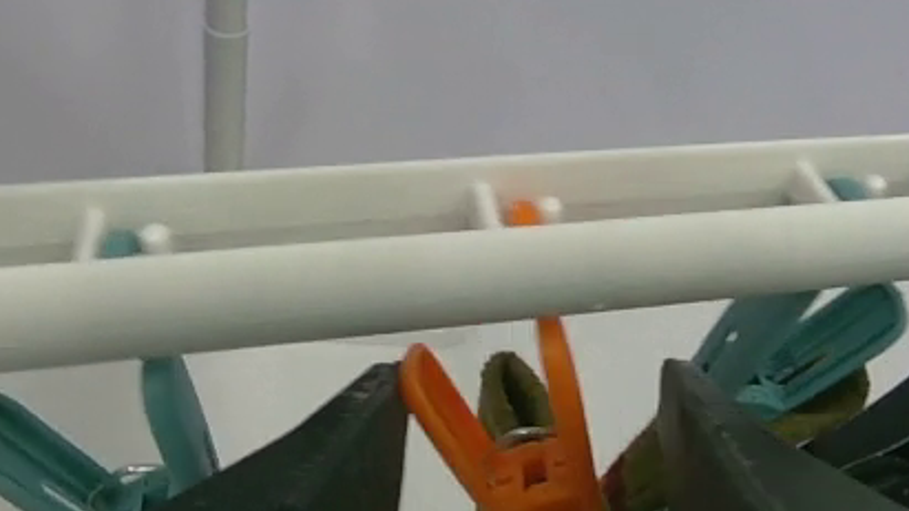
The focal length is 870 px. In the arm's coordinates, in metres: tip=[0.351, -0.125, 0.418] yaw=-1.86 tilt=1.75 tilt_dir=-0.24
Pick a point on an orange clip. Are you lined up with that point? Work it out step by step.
Orange clip: pixel (529, 483)
Going straight down, the gripper lands at: (529, 384)
Error right in the image ≈ 0.002 m
Error up in the image ≈ -0.014 m
Image right, in the arm's axes = (cos(yaw), sin(yaw)) = (cos(-1.86), sin(-1.86)) = (-0.285, -0.958)
Image up, in the arm's axes = (-sin(yaw), cos(yaw)) = (0.958, -0.285)
Move = error right × image right + error up × image up = 0.002 × (-0.285, -0.958) + (-0.014) × (0.958, -0.285) = (-0.014, 0.002) m
New position = tip + move = (0.351, -0.125) + (-0.014, 0.002) = (0.337, -0.123) m
Length of the move = √((-0.014)² + 0.002²) = 0.014 m
Lined up (within 0.02 m)? 0.014 < 0.02, so yes
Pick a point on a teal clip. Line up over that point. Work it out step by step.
Teal clip: pixel (770, 350)
Going straight down, the gripper lands at: (529, 384)
Error right in the image ≈ 0.036 m
Error up in the image ≈ 0.000 m
Image right, in the arm's axes = (cos(yaw), sin(yaw)) = (cos(-1.86), sin(-1.86)) = (-0.285, -0.958)
Image up, in the arm's axes = (-sin(yaw), cos(yaw)) = (0.958, -0.285)
Move = error right × image right + error up × image up = 0.036 × (-0.285, -0.958) + 0.000 × (0.958, -0.285) = (-0.010, -0.034) m
New position = tip + move = (0.351, -0.125) + (-0.010, -0.034) = (0.341, -0.159) m
Length of the move = √((-0.010)² + (-0.034)²) = 0.035 m
Already lined up (within 0.02 m)? 0.035 ≥ 0.02, so no
